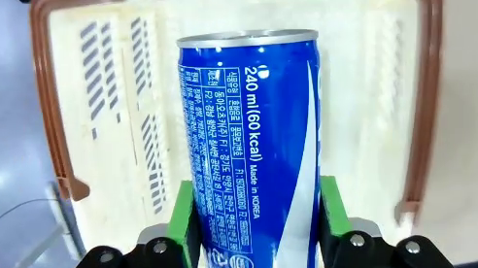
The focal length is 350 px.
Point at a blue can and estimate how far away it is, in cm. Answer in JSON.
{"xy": [248, 82], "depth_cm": 10.7}
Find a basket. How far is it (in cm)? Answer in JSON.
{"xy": [106, 34], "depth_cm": 28.6}
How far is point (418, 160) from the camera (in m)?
0.187
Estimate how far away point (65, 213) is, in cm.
154.1
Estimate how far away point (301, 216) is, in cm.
12.0
